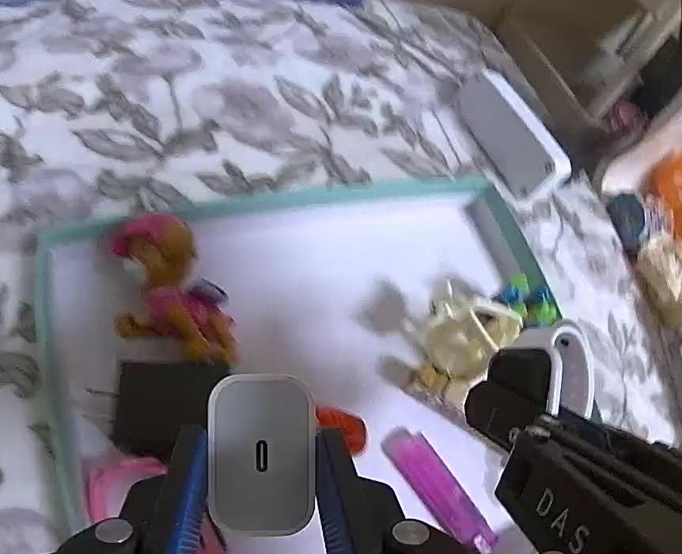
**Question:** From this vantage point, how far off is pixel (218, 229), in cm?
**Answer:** 26.6 centimeters

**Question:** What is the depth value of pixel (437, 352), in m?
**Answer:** 0.266 meters

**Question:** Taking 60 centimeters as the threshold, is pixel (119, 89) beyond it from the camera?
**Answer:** no

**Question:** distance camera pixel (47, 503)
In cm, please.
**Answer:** 17.6 centimeters

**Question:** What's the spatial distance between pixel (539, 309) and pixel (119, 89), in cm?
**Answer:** 31.6 centimeters

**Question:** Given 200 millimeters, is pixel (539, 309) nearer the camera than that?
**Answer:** no

